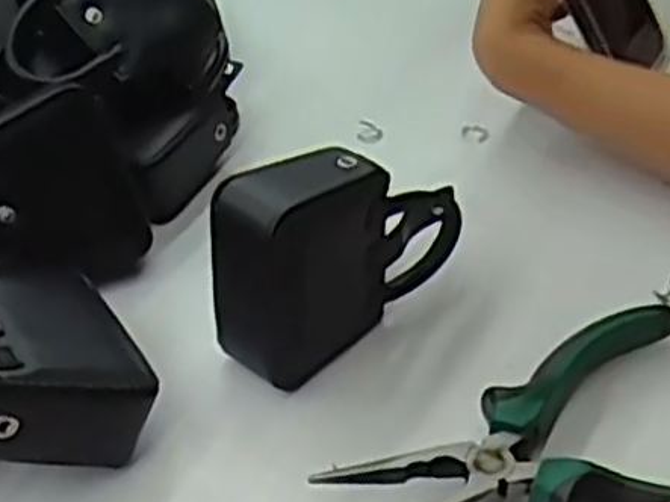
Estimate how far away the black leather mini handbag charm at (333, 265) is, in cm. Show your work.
Edge pixels: (210, 233), (460, 233)
Actual size ≈ 9.6 cm
Size in the image = 460 - 210 = 250 px
Focal length ≈ 1020 px
Depth = focal length · actual size / size in the image = 1020 · 9.6 / 250 = 39.2 cm
